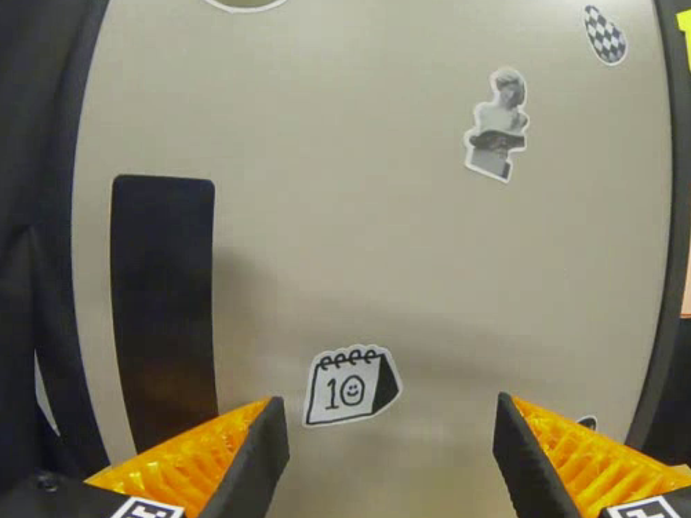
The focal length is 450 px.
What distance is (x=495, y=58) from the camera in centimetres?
17.6

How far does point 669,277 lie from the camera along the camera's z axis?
0.782 feet

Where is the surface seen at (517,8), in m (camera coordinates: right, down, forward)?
(0.085, -0.143, 0.177)

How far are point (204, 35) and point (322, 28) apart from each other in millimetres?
46

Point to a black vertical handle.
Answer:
[163, 310]

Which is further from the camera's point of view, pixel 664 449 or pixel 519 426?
pixel 664 449

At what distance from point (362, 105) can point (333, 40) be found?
3.2cm

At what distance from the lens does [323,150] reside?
0.516ft

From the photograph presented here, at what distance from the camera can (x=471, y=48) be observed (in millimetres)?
171

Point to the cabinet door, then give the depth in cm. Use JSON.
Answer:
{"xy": [388, 201], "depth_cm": 16.9}

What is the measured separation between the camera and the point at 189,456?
108 mm

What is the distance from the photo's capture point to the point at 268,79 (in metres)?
0.146

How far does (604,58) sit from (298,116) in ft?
0.618

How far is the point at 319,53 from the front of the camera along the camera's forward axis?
0.495ft

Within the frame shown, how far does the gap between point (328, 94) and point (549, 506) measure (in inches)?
6.53

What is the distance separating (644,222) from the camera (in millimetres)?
224

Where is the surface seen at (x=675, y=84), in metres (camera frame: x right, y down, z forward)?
(0.227, -0.134, 0.220)

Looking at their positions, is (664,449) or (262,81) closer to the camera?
(262,81)

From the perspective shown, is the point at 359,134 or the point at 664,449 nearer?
the point at 359,134
